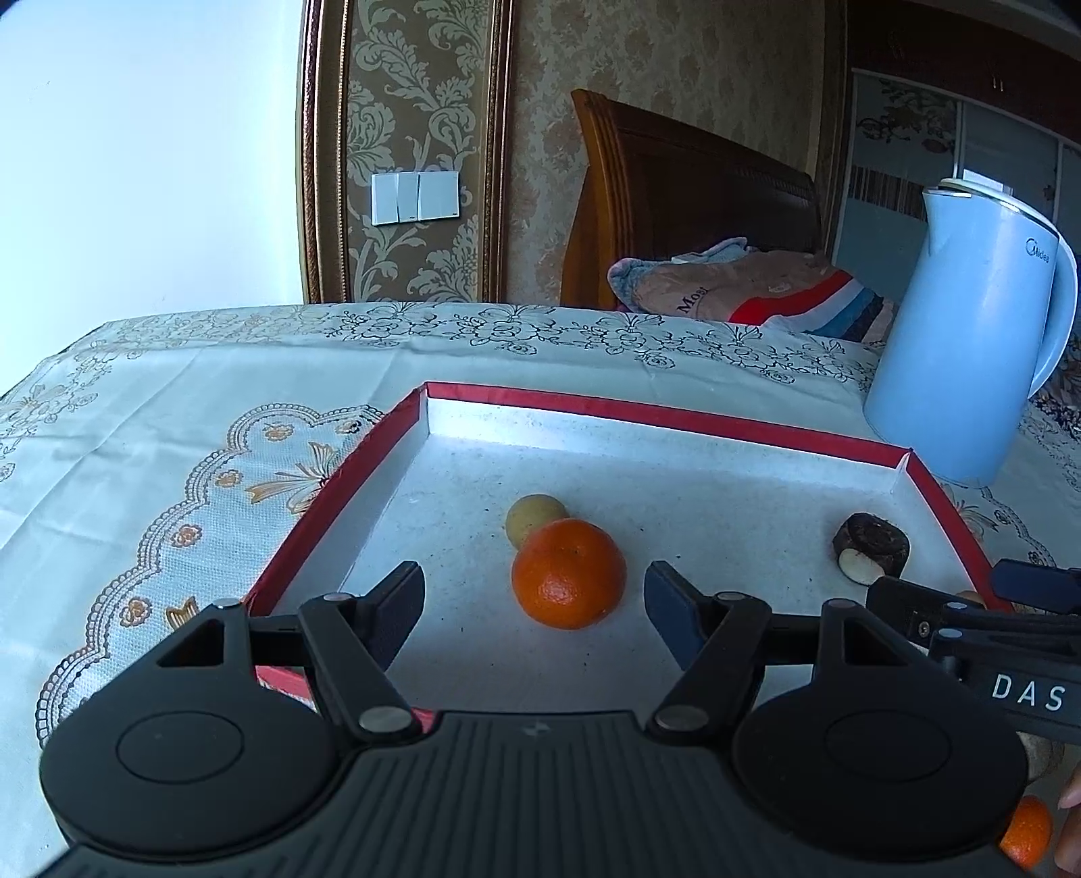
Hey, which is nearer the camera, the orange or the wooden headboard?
The orange
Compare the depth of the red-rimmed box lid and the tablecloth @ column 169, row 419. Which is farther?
The tablecloth
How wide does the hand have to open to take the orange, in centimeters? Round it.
4 centimeters
